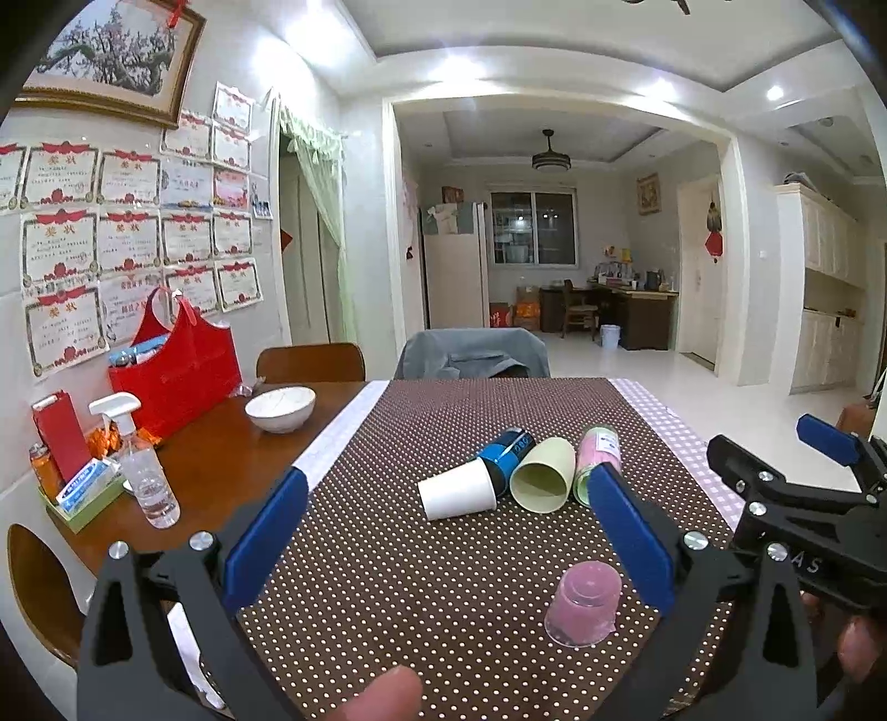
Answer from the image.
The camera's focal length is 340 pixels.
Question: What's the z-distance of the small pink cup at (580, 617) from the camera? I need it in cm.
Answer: 21.2 cm

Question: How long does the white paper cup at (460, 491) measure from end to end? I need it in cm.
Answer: 8.9 cm

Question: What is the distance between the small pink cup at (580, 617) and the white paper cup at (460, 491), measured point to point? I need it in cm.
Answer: 21.8 cm

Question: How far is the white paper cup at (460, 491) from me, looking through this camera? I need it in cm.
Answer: 40.1 cm

